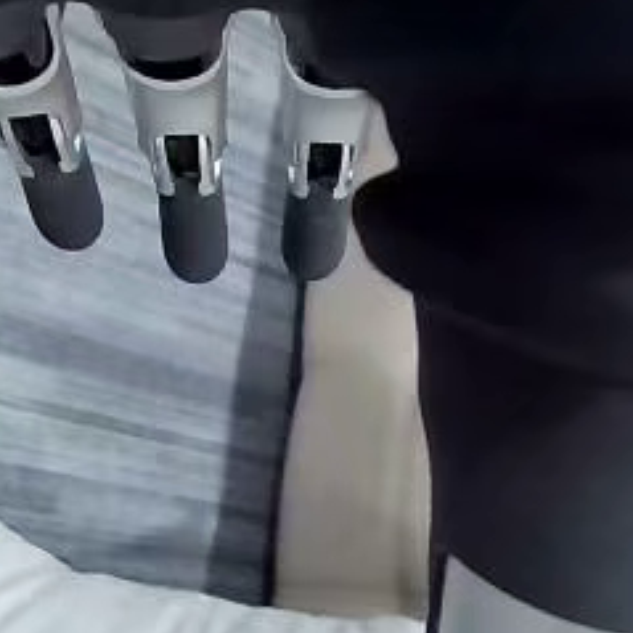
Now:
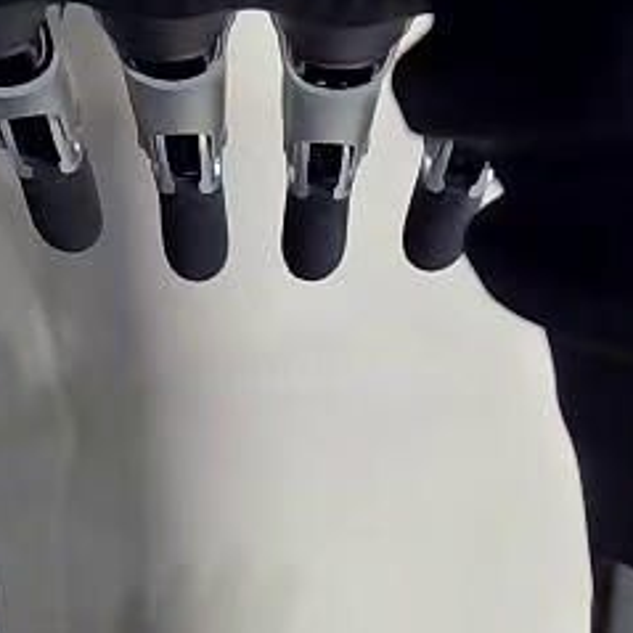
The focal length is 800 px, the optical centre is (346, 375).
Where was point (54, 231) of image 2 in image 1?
on the gripper
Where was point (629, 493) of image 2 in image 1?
on the gripper
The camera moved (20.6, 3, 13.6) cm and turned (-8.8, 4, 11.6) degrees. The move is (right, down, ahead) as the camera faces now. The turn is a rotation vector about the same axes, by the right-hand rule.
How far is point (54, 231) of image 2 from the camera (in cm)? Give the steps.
In image 1: it moves with the camera, so can't triangulate
Estimated depth ≈ 16.7 cm
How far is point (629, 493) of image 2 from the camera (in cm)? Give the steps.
In image 1: it moves with the camera, so can't triangulate
Estimated depth ≈ 6.6 cm
